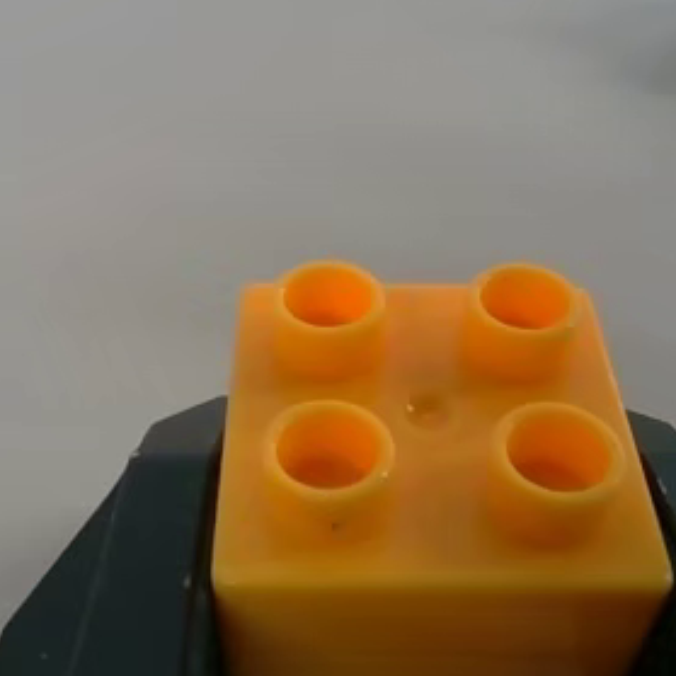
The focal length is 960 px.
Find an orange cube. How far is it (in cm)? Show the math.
Pixel: (442, 570)
Edges: (216, 531), (660, 536)
Size in the image = sqrt((660 - 216)^2 + (536 - 531)^2) = 444 px
True size ≈ 3.1 cm
Distance = focal length * true size / size in the image = 960 * 3.1 / 444 = 6.7 cm
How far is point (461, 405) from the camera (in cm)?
7.7
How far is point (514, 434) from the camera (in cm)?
6.9
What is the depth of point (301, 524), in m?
0.065
